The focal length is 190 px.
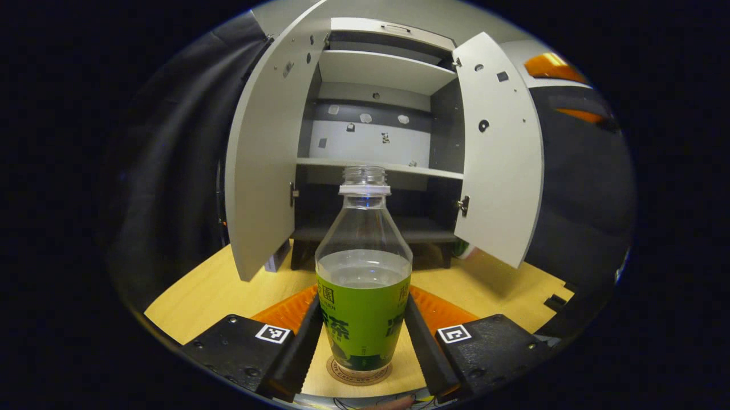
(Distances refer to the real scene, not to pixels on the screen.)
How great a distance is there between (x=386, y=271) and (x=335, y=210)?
0.58 m

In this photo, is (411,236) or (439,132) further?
(439,132)

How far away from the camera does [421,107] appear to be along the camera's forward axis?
0.66 metres

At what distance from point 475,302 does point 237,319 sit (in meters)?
0.48

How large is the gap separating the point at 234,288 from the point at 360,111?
0.79 metres

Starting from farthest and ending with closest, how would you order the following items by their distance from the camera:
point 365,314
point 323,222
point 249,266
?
1. point 323,222
2. point 249,266
3. point 365,314

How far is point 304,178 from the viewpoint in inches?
21.64

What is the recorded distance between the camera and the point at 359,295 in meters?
0.09

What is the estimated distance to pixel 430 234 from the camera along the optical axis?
0.49m

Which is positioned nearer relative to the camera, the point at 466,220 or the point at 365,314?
the point at 365,314

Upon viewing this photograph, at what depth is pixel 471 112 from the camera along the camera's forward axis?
386 millimetres

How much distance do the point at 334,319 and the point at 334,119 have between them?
2.368ft

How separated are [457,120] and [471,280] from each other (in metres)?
0.57

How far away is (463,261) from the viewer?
0.56 meters

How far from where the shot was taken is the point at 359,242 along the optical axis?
4.05 inches

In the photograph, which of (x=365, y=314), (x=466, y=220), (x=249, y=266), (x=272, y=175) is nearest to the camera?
(x=365, y=314)

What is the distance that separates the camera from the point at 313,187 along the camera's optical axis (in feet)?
2.08

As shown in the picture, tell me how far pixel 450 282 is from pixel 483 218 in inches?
8.78

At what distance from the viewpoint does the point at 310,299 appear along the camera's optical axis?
116 mm

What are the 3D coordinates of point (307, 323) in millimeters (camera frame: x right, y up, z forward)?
(-34, -78, 84)

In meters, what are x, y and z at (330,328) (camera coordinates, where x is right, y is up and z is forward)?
(-0.024, -0.099, 0.102)

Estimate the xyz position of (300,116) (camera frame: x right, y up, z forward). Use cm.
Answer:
(-15.0, 24.3, 35.9)

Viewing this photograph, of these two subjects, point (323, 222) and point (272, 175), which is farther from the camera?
point (323, 222)
